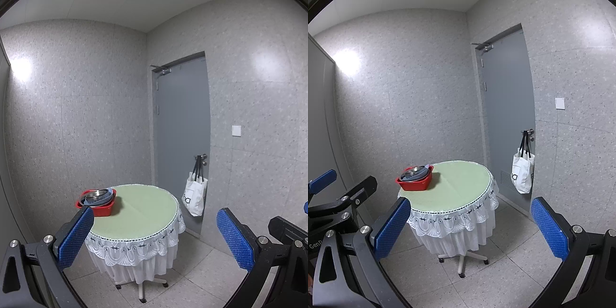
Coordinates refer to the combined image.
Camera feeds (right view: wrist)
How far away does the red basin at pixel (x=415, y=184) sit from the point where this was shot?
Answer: Estimated at 31.4 in.
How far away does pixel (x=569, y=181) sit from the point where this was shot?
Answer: Estimated at 37.8 in.
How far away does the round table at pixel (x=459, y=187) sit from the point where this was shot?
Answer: Estimated at 32.0 in.
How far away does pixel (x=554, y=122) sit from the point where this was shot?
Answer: Estimated at 39.2 in.
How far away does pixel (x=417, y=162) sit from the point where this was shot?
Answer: Estimated at 69.2 in.
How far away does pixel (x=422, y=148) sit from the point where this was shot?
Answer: Estimated at 68.9 in.
